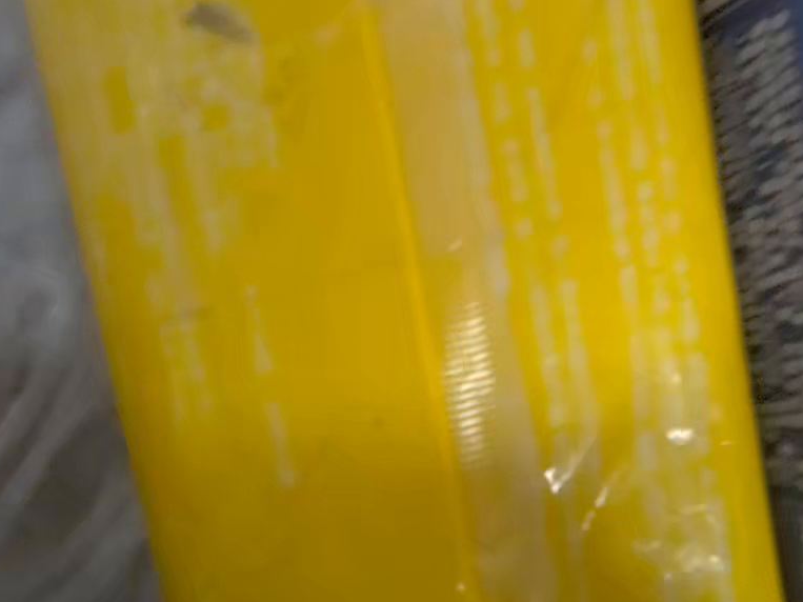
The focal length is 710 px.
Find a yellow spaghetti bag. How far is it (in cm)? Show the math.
Location: (367, 44)
Edges: (117, 398), (736, 320)
Apparent span = √((736 − 117)² + (398 − 320)²) = 624 px
True span ≈ 7.2 cm
Distance = focal length × true span ÷ apparent span = 710 × 7.2 ÷ 624 = 8.2 cm
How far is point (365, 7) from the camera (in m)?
0.08
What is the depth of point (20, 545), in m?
0.10
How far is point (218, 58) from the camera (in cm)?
7.7
